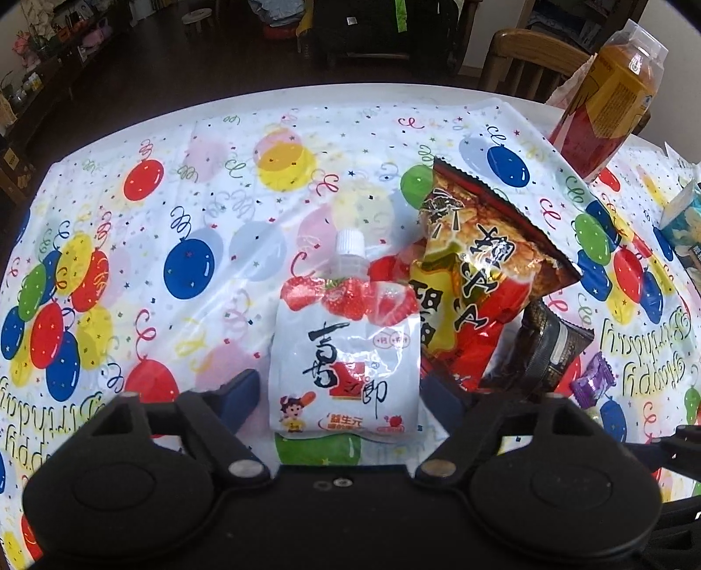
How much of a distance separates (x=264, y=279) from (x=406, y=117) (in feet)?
0.657

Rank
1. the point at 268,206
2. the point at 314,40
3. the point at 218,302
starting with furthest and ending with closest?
the point at 314,40 > the point at 268,206 > the point at 218,302

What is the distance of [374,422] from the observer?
13.9 centimetres

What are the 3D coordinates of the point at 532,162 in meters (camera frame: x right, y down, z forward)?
(0.178, -0.128, 0.253)

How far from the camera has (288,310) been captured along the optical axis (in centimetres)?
15.3

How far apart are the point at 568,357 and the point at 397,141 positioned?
0.684ft

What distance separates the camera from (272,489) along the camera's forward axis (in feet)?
0.178

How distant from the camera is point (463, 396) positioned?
0.105 meters

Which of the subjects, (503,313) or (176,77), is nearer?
(503,313)

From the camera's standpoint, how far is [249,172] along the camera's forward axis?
23.0cm

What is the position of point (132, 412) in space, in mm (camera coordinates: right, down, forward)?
(-59, 32, 73)

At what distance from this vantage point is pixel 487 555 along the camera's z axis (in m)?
0.037

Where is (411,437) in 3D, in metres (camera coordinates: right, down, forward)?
(0.037, 0.076, 0.165)

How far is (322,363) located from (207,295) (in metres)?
0.095

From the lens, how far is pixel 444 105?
10.93 inches

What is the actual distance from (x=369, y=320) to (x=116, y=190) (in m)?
0.247

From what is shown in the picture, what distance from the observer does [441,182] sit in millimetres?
173

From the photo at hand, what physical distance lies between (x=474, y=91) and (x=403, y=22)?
136.8 centimetres

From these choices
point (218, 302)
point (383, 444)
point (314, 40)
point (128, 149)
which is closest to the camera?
point (383, 444)

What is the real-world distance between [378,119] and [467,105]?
106 millimetres

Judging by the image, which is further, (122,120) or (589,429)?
(122,120)

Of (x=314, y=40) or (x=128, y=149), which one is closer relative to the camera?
(x=128, y=149)

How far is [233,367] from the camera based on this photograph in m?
0.175
